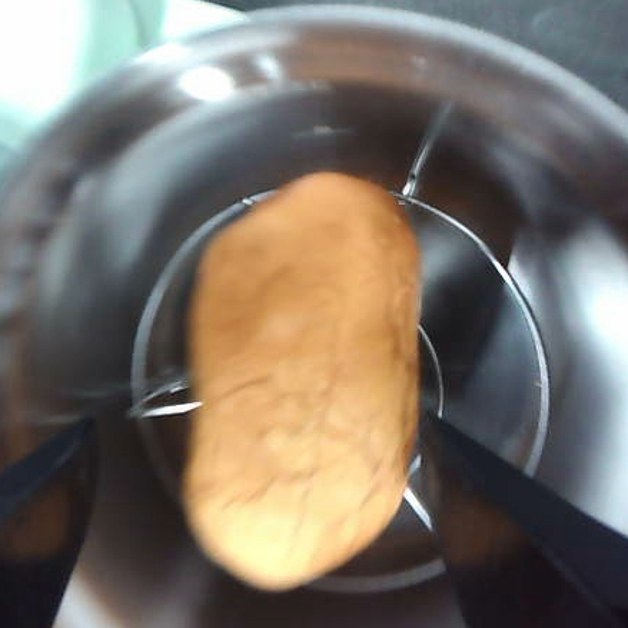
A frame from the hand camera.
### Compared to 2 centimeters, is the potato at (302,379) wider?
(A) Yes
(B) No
A

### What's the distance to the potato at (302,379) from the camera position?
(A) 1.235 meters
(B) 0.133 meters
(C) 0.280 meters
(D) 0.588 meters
B

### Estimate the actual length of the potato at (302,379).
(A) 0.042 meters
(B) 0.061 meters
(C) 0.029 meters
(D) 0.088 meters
D

